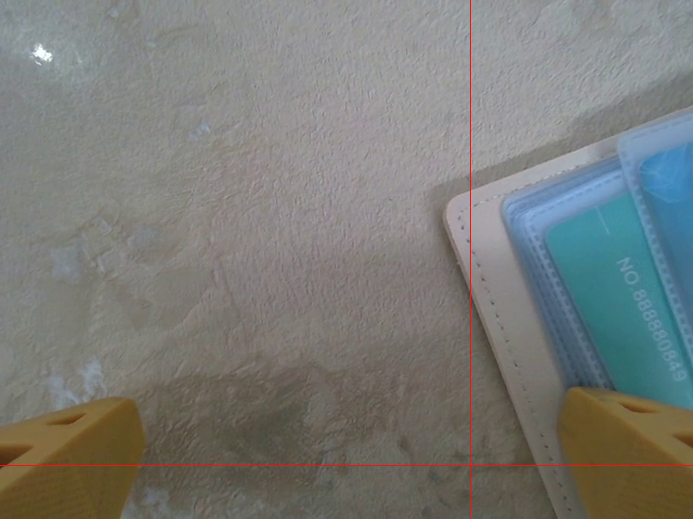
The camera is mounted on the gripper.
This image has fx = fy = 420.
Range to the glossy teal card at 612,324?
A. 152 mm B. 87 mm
B. 87 mm
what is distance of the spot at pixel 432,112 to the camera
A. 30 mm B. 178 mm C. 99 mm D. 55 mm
C. 99 mm
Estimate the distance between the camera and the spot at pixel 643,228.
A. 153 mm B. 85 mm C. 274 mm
B. 85 mm
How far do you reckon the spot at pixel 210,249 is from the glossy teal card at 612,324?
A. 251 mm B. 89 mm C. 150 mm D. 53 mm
B. 89 mm
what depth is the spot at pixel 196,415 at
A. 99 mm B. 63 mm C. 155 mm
A. 99 mm
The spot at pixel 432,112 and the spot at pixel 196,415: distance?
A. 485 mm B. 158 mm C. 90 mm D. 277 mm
C. 90 mm
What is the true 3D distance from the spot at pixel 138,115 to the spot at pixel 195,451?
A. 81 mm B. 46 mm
A. 81 mm
